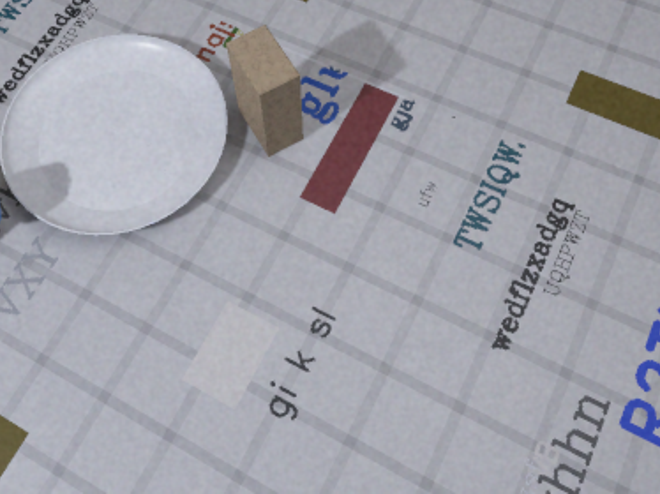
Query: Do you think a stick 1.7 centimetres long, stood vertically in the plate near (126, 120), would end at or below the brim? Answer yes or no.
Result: no
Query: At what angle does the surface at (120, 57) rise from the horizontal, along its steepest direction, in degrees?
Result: 25
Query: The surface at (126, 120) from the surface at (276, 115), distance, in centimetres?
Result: 10.4
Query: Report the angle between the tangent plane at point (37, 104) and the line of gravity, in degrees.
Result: 65
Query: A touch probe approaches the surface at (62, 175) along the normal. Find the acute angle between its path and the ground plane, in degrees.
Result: 90
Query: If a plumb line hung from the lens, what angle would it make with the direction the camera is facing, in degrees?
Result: 21
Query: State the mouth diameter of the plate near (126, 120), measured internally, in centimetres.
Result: 13.3
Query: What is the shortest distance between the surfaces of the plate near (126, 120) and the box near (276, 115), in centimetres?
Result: 0.7
